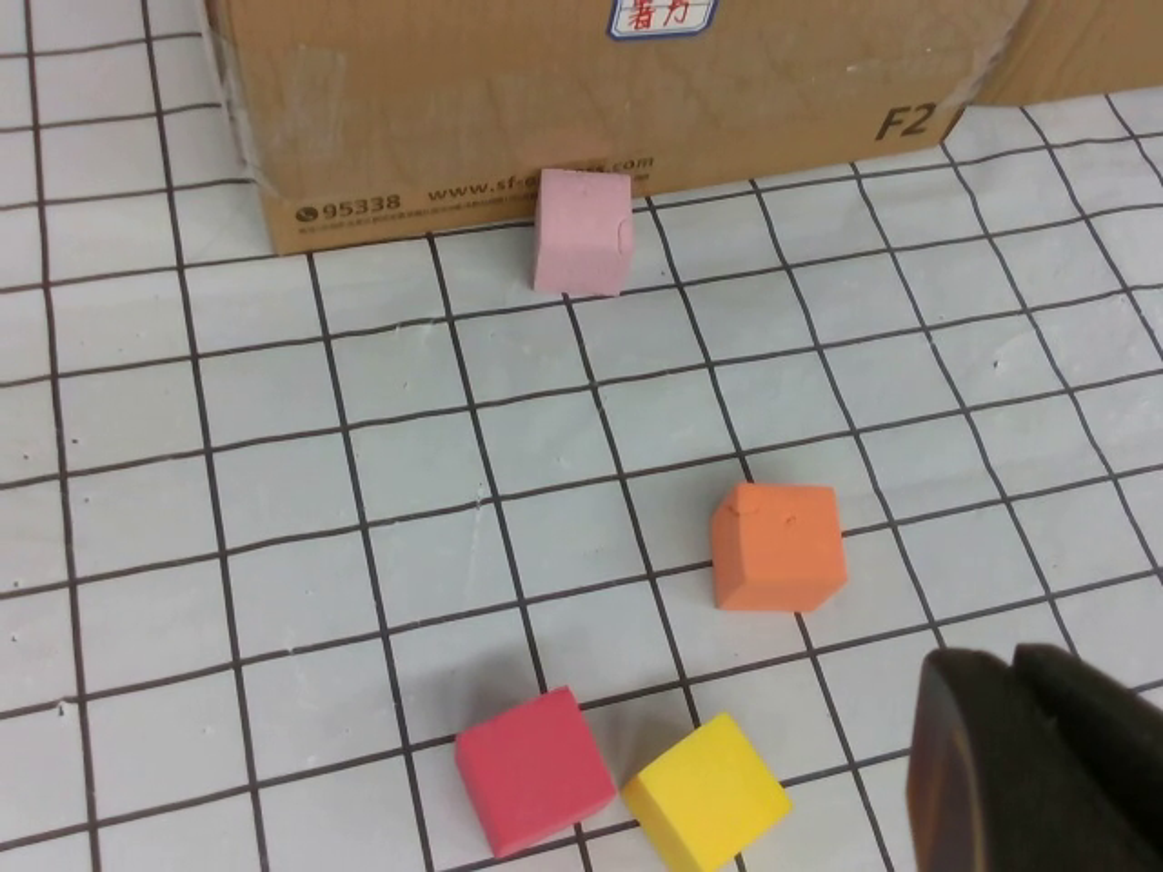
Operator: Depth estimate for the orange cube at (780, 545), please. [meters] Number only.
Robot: 0.369
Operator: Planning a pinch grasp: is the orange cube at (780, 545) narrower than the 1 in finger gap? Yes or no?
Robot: no
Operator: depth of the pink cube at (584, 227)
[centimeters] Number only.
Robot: 42.2
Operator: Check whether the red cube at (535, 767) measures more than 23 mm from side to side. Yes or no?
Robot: yes
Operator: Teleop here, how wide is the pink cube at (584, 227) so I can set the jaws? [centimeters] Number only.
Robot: 3.8
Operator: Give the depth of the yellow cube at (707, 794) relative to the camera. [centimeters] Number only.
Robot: 33.8
